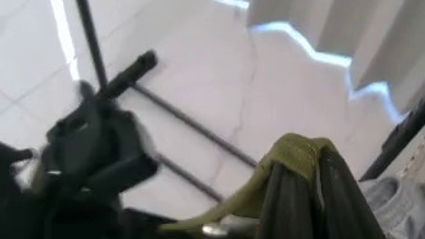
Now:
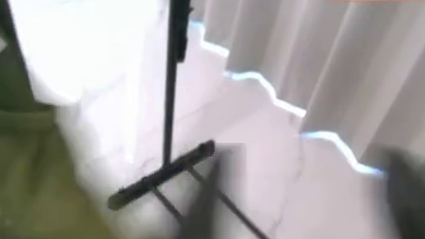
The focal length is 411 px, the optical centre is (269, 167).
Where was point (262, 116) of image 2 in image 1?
[204, 16]
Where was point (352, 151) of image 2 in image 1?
[307, 39]
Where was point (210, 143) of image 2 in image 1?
[150, 54]
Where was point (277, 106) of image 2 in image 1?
[219, 2]
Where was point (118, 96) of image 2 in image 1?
[33, 18]
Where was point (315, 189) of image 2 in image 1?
[273, 87]
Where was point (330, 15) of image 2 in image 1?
out of view
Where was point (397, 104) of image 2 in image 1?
out of view
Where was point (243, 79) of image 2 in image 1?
out of view
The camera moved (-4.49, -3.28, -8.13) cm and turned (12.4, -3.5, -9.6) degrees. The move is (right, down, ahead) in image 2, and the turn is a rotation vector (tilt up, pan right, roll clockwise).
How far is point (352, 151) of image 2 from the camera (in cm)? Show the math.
Same point in image 1: (307, 39)
Lens distortion: small
Without the rotation = (307, 39) rotated by (-12.4, 3.5, 9.6) degrees = (343, 141)
Parallax in y = 141 - 151 = -10 px
Pixels from centre = 141 - 167 = -26 px
Depth = (focal length * move down - pixels from centre * move ahead) / parallax = (411 * (-3.28) - (-26) * (-8.13)) / (-10) = (-1348.08 - 211.38) / (-10) = -1559.46 / (-10) = 155.9 cm
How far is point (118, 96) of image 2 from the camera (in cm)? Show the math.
Same point in image 1: (33, 18)
Lens distortion: small
Without the rotation = (33, 18) rotated by (-12.4, 3.5, 9.6) degrees = (96, 84)
Parallax in x = 96 - 118 = -22 px
Pixels from centre = 96 - 269 = -173 px
Depth = (focal length * move right - pixels from centre * move ahead) / parallax = (411 * (-4.49) - (-173) * (-8.13)) / (-22) = (-1845.39 - 1406.49) / (-22) = -3251.88 / (-22) = 147.8 cm
